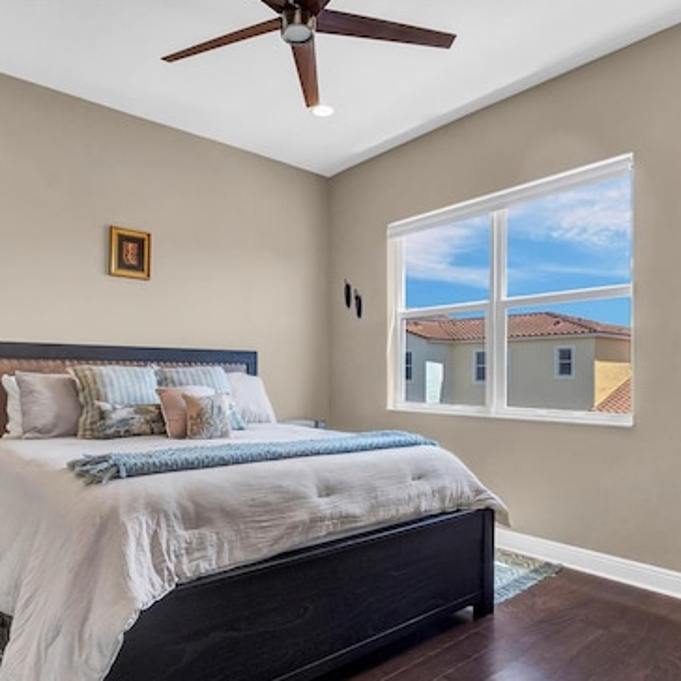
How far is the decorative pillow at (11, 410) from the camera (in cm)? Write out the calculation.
Opposite edges: (9, 374), (13, 438)
True span ~ 33.7 cm
Span in the image = sqrt((13 - 9)**2 + (438 - 374)**2) = 64 px
Focal length ~ 590 px
Depth = focal length * true span / span in the image = 590 * 33.7 / 64 = 310.7 cm
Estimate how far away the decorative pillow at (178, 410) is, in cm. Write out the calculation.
Opposite edges: (156, 393), (214, 393)
True span ~ 29.7 cm
Span in the image = 214 - 156 = 58 px
Depth = focal length * true span / span in the image = 590 * 29.7 / 58 = 302.1 cm
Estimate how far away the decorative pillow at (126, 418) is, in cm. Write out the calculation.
Opposite edges: (98, 421), (163, 418)
True span ~ 32.7 cm
Span in the image = sqrt((163 - 98)**2 + (421 - 418)**2) = 65 px
Depth = focal length * true span / span in the image = 590 * 32.7 / 65 = 296.8 cm
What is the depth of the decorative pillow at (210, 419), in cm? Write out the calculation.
Opposite edges: (185, 417), (230, 417)
True span ~ 22.4 cm
Span in the image = 230 - 185 = 45 px
Depth = focal length * true span / span in the image = 590 * 22.4 / 45 = 293.7 cm
